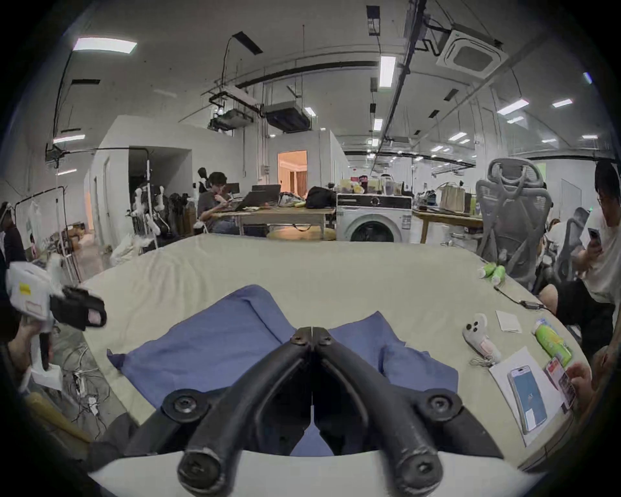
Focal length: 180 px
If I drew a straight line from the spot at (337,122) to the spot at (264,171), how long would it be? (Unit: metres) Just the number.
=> 4.01
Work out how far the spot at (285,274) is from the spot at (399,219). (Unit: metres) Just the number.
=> 1.03
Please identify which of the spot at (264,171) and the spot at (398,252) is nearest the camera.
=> spot at (398,252)
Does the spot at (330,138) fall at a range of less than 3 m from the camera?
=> No
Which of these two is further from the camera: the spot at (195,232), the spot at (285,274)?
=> spot at (195,232)
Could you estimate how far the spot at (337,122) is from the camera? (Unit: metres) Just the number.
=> 6.79
